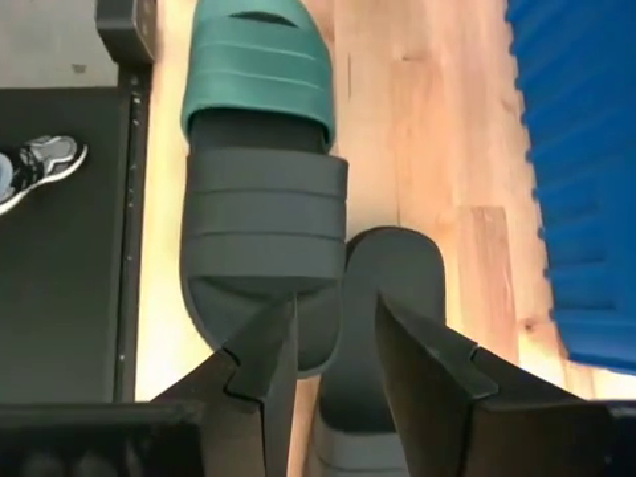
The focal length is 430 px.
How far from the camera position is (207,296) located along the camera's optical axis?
0.229 metres

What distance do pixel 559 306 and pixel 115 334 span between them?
318mm

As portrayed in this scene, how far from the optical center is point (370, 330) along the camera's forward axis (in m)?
0.284

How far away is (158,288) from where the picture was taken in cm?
29.1

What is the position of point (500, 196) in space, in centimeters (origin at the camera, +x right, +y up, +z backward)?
(14.4, 3.3, -34.5)

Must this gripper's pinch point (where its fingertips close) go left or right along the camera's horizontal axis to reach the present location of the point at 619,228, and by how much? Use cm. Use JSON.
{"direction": "right", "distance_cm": 17.8}

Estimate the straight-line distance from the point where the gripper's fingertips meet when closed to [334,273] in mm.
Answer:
128

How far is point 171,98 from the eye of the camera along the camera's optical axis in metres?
0.316

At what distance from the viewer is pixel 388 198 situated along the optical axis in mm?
330

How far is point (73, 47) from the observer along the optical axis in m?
1.132

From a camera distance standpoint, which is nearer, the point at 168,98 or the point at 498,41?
the point at 168,98

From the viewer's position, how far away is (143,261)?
0.293 meters

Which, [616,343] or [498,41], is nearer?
[616,343]

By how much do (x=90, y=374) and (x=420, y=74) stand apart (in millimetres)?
335

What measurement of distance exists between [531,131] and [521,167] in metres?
0.031

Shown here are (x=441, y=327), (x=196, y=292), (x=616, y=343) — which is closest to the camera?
(x=441, y=327)

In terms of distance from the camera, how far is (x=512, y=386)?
0.062 meters

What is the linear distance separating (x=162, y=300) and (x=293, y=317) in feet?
0.736

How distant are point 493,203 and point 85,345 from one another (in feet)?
1.050

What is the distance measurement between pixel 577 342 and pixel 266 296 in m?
0.236

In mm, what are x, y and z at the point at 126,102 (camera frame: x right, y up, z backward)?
(-140, 99, -309)

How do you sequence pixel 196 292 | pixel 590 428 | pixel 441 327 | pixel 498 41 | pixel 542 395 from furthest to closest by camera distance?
pixel 498 41 → pixel 196 292 → pixel 441 327 → pixel 542 395 → pixel 590 428

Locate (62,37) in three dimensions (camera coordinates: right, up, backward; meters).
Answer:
(-0.689, 0.542, -1.132)

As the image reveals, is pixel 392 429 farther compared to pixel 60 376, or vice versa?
pixel 60 376

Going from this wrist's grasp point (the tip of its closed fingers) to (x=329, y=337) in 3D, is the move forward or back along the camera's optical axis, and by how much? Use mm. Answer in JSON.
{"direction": "forward", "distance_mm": 134}

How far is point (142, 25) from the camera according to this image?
28.0 centimetres

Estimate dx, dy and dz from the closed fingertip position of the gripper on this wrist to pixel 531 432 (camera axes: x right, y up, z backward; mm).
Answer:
(15, -3, 64)
